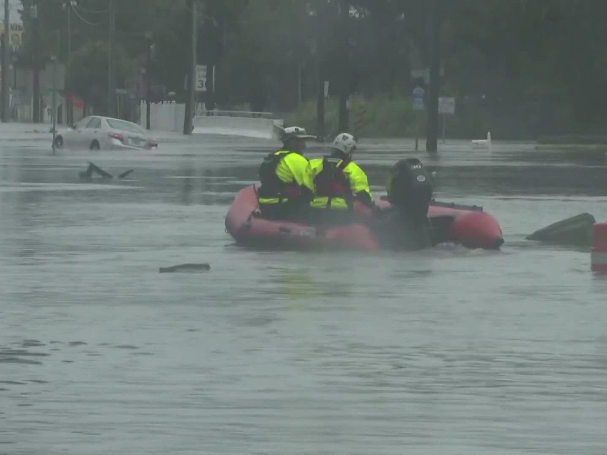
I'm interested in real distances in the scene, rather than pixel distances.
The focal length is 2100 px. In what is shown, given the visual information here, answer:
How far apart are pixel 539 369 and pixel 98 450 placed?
3814mm

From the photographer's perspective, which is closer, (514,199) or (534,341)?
(534,341)

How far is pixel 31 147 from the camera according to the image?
67634mm

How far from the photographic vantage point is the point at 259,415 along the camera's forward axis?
10.6m

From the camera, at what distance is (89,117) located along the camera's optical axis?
223 feet

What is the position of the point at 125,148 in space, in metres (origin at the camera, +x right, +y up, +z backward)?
(-5.58, 2.50, -66.03)

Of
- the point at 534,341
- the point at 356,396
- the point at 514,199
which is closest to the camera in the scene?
the point at 356,396

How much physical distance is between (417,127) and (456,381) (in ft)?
186

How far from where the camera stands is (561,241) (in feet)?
79.2

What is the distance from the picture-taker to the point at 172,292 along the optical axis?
57.8ft

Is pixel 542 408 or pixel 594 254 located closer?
pixel 542 408

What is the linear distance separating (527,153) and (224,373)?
5386cm

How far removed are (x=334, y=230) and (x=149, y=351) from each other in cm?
856

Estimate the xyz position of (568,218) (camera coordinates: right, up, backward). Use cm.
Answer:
(356, 13, -2832)

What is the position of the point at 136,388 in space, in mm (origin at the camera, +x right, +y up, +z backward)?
(-920, -887, -11565)

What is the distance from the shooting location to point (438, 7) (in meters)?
64.7

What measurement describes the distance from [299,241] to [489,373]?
9732mm

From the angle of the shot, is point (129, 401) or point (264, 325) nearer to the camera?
point (129, 401)

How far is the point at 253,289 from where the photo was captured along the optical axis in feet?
58.6

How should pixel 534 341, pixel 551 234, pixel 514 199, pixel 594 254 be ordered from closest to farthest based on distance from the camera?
pixel 534 341
pixel 594 254
pixel 551 234
pixel 514 199

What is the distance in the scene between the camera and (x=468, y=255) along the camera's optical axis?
2181cm

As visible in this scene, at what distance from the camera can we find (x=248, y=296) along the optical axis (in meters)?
17.2

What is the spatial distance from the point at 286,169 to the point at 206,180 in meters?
19.7
